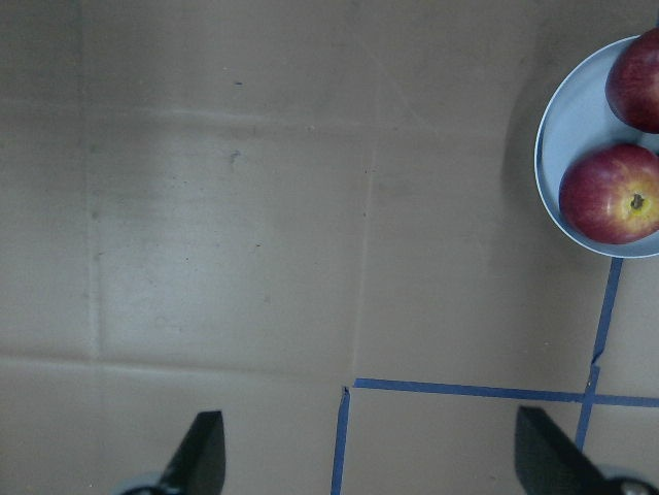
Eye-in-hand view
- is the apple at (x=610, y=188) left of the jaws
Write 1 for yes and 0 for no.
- 0
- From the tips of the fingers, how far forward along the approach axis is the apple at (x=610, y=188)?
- ~20.6 cm
